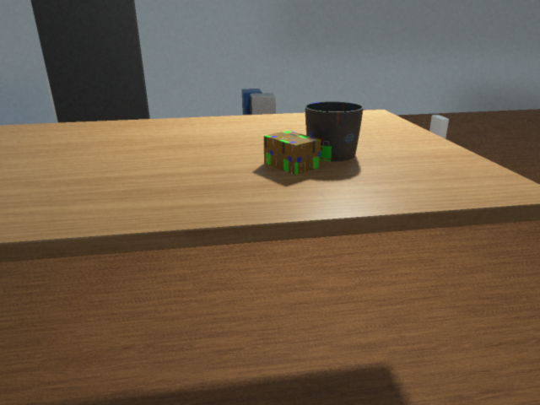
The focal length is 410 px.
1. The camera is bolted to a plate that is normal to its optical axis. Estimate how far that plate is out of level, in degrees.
66
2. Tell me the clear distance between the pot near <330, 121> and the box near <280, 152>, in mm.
27
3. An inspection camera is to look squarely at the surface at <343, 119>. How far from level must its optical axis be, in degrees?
3
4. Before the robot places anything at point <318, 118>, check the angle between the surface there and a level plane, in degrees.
87
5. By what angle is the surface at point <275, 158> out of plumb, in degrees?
0
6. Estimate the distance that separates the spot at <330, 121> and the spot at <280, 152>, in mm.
121
